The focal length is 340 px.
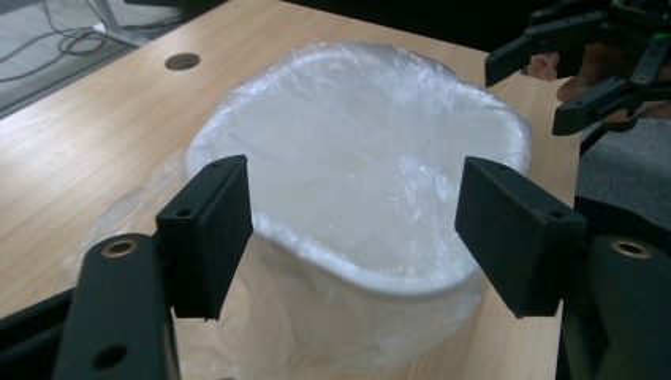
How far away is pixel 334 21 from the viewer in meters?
0.58

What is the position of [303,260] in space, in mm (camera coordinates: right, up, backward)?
(-11, -23, -113)

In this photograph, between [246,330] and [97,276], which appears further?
[246,330]

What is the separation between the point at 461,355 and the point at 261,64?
0.43 meters

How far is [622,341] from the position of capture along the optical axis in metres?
0.05

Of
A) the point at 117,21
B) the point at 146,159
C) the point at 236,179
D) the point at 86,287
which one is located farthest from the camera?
the point at 117,21

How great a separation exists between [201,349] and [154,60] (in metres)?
0.42

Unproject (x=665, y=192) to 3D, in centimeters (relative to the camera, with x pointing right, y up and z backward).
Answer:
(117.9, -0.7, -121.9)

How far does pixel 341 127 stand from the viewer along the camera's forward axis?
17.3cm

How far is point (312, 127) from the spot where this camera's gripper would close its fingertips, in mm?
71

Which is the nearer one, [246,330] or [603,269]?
[603,269]

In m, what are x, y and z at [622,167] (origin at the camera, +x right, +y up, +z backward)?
(1.094, 0.088, -1.295)

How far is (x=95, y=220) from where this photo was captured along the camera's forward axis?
0.31 m

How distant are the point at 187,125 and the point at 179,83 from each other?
96 mm

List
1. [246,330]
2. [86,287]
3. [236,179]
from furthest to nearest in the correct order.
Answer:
[246,330], [236,179], [86,287]

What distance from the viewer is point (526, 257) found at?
76 mm

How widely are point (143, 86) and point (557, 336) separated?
51.8 cm

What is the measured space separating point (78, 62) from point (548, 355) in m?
2.11

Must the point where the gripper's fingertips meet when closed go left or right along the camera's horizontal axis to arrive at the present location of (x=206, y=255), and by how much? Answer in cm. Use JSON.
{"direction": "left", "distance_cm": 3.3}

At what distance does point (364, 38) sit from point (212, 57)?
9.19 inches

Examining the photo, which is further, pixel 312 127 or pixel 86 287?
pixel 312 127

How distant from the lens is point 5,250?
286 mm

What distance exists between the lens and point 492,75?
26.2 centimetres

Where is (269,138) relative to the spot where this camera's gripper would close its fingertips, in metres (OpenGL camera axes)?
(-0.036, 0.020, -0.057)

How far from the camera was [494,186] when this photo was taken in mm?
88

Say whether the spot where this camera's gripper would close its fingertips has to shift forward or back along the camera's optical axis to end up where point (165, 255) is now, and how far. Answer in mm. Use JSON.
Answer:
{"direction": "back", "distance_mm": 34}

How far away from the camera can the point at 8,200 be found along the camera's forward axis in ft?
1.05
